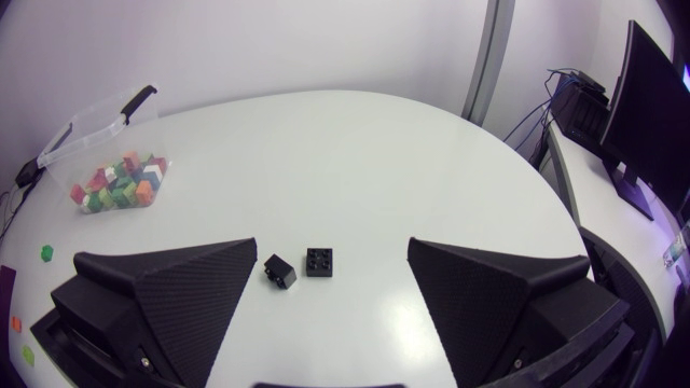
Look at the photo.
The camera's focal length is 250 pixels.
Prompt: Identify the one closer to the camera: the surface at (415, 262) or the surface at (253, 28).
Response: The surface at (415, 262)

Prompt: Please tell me the depth of the surface at (291, 180) as seen from the camera. Give it in mm.
Response: 410 millimetres

Prompt: Let me know the depth of the surface at (483, 296). Give it in mm.
Response: 58 millimetres

